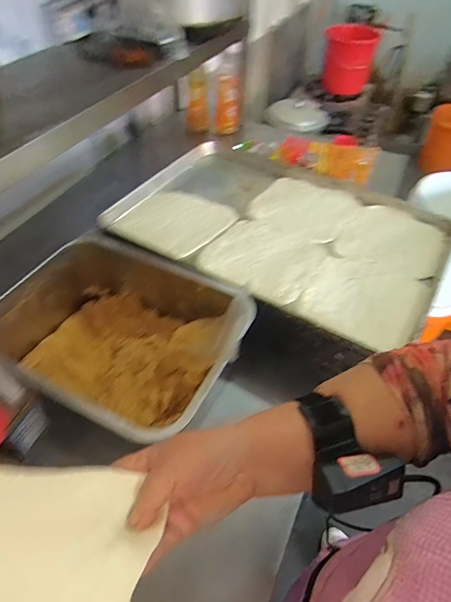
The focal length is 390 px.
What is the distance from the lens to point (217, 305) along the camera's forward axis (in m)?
0.620

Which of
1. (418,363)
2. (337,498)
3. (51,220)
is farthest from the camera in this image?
(51,220)

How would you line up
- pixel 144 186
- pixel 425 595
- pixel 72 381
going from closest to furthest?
1. pixel 425 595
2. pixel 72 381
3. pixel 144 186

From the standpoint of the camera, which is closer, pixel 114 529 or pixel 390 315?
pixel 114 529

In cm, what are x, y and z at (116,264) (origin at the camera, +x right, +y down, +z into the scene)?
(-18.8, -6.2, 68.4)

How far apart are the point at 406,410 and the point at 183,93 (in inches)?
50.42

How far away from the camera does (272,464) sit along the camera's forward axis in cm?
30.5

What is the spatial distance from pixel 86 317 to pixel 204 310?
21.9 centimetres

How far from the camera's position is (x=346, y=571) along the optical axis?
0.354 m

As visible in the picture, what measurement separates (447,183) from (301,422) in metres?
1.387

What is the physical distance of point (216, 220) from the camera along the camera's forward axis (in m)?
0.774

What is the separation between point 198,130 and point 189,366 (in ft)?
3.194

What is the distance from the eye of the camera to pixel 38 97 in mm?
638

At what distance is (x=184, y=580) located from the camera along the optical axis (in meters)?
0.725

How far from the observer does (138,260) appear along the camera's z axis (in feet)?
2.115

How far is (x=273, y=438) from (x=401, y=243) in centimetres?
59.9

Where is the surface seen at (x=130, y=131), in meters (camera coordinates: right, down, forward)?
(-0.286, -0.512, 1.200)

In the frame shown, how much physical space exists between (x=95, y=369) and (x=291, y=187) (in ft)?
1.869

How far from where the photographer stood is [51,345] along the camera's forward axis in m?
0.654

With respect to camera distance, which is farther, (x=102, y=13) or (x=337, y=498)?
(x=102, y=13)

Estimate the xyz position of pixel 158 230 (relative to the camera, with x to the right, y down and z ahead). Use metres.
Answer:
(-0.130, -0.138, 0.774)

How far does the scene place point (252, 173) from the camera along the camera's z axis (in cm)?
92.0

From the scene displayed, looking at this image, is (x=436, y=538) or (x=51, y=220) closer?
(x=436, y=538)
